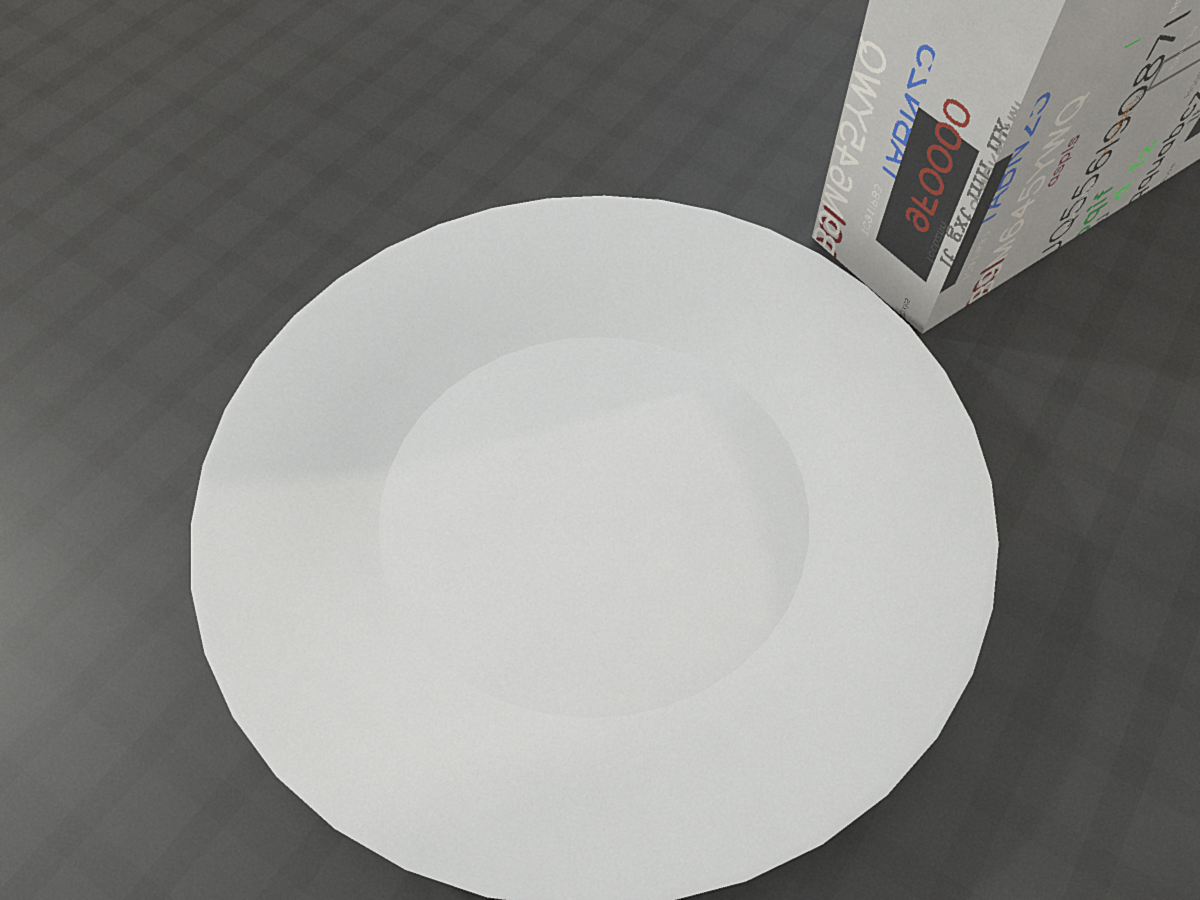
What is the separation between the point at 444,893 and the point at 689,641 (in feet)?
0.30

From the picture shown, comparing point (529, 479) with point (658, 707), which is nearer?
point (658, 707)

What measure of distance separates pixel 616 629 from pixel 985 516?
11.1 cm

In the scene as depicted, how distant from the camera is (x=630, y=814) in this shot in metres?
0.24

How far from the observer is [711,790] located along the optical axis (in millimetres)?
241

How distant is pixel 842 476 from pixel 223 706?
0.20 metres

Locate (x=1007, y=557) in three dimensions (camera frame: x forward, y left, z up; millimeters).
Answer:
(290, -125, -33)

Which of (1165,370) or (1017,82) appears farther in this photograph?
(1165,370)

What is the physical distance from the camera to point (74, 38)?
1.432 feet

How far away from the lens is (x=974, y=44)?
0.26m

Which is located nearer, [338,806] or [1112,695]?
[338,806]

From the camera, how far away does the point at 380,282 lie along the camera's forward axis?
1.070ft

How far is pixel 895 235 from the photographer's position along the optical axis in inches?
12.68

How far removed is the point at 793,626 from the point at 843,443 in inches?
2.53

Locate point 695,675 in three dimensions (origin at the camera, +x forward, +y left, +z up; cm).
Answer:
(26.8, -2.7, -6.4)

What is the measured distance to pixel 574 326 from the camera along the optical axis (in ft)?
1.10

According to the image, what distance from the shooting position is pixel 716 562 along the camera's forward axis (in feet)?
0.94
